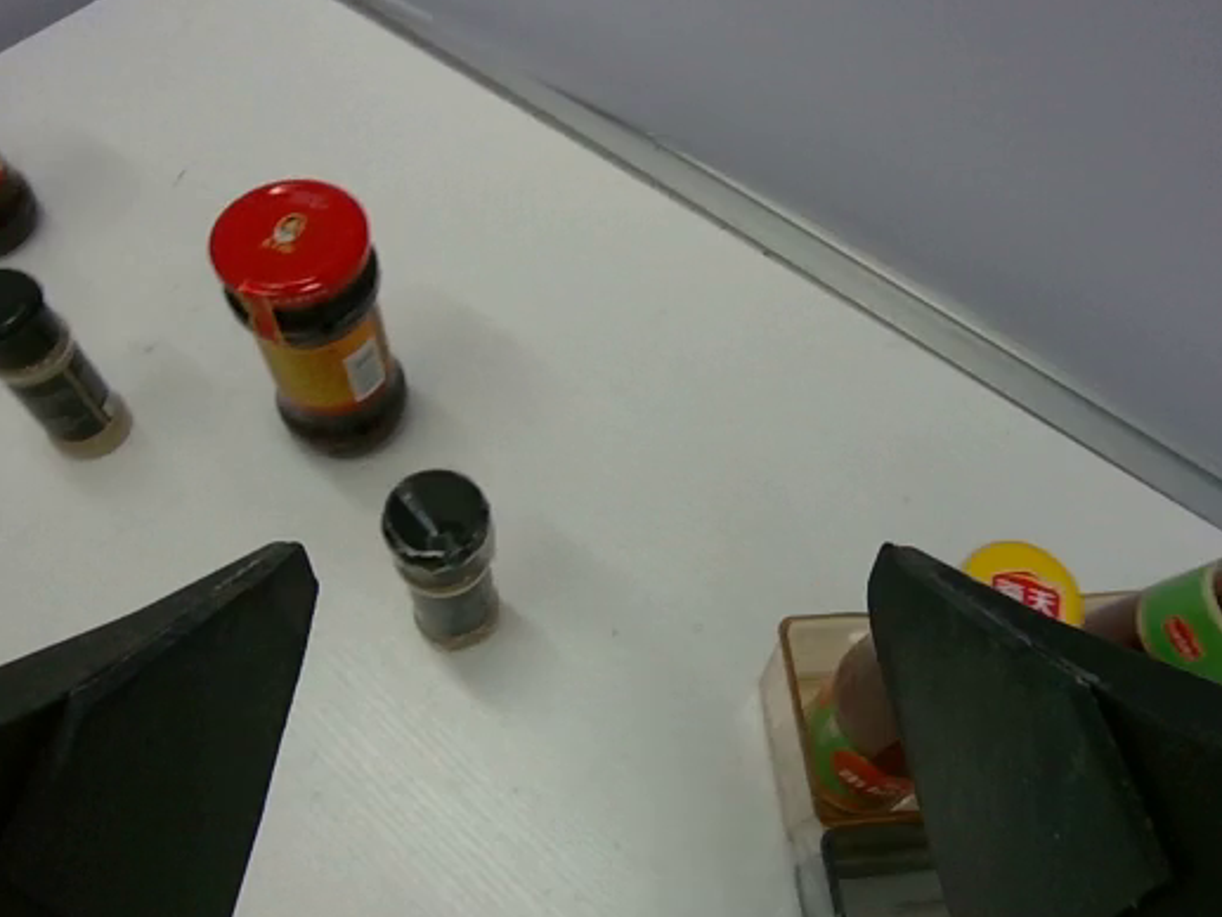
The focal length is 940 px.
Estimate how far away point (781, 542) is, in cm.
39.6
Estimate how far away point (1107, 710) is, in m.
0.08
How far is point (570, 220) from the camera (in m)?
0.49
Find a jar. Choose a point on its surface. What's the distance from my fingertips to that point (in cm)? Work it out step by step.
Where the fingertips would meet: at (585, 561), depth ≈ 14.9 cm
Jar: at (291, 246), depth ≈ 34.0 cm
Forward = object depth - fingertip depth = 34.0 - 14.9 = 19.1 cm
Right of the fingertips ≈ -10.7 cm
Down from the fingertips ≈ -8.8 cm
Total distance = √(forward² + right² + down²) = √(19.1² + (-10.7)² + (-8.8)²) = 23.6 cm
